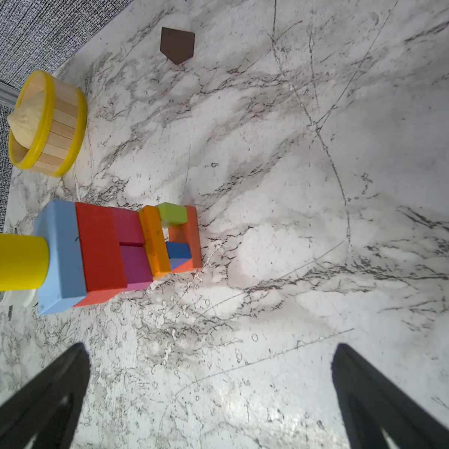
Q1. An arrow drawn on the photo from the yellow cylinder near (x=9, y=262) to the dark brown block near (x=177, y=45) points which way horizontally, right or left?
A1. right

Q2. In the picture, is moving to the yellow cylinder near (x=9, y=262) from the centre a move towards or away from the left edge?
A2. towards

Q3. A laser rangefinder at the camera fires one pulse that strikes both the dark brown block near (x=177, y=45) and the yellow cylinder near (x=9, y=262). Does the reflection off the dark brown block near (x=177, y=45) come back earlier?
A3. no

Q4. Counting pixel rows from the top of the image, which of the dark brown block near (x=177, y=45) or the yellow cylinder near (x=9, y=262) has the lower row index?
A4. the dark brown block

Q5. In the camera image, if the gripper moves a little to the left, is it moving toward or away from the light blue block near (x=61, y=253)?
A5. toward

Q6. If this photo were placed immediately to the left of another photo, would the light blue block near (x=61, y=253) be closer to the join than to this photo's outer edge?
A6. no

